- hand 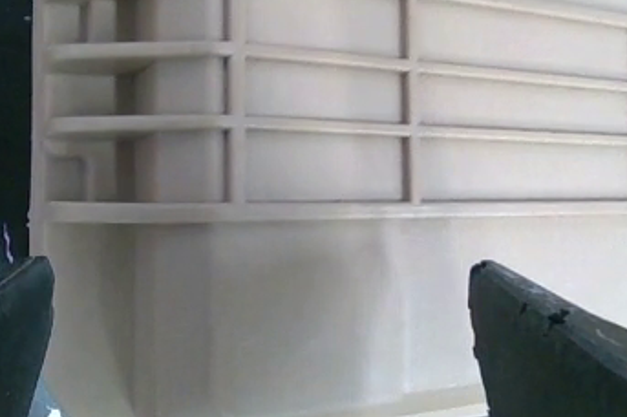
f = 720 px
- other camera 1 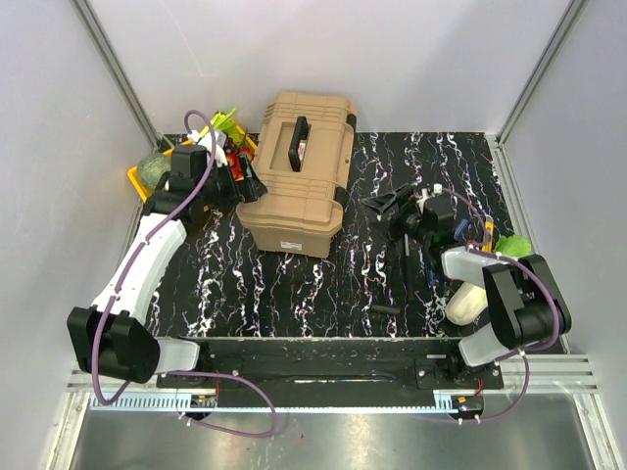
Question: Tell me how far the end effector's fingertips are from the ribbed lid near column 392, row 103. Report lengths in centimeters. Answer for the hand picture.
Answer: From the fingertips, the distance to the ribbed lid near column 392, row 103 comes to 5.7 centimetres.

